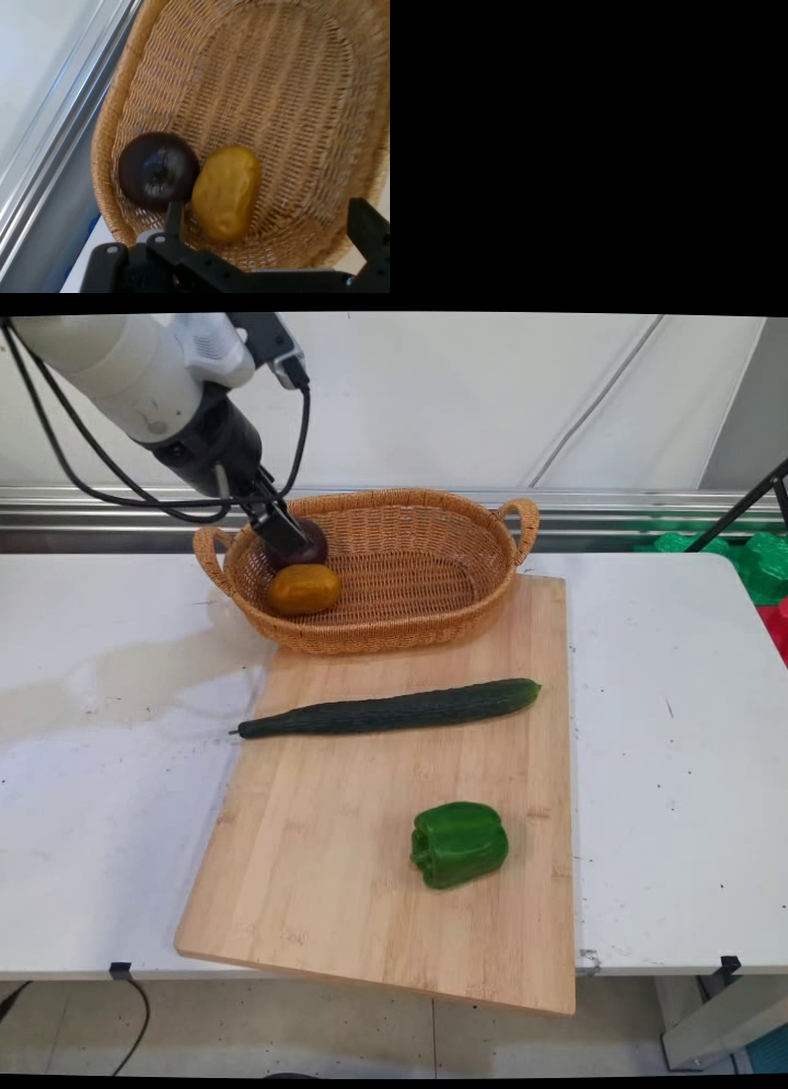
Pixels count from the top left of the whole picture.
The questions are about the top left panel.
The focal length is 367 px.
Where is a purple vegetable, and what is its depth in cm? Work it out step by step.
Pixel: (158, 170)
Opposite edges: (143, 209), (170, 133)
Size in the image = √((170 − 143)² + (209 − 133)²) = 81 px
True size ≈ 7.8 cm
Depth = focal length × true size / size in the image = 367 × 7.8 / 81 = 35.3 cm
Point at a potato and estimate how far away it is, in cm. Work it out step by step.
Pixel: (227, 191)
Opposite edges: (211, 239), (240, 146)
Size in the image = √((240 − 211)² + (239 − 146)²) = 97 px
True size ≈ 9.1 cm
Depth = focal length × true size / size in the image = 367 × 9.1 / 97 = 34.4 cm
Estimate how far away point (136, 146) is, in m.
0.35
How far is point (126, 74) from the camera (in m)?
0.39
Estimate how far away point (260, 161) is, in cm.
38.1
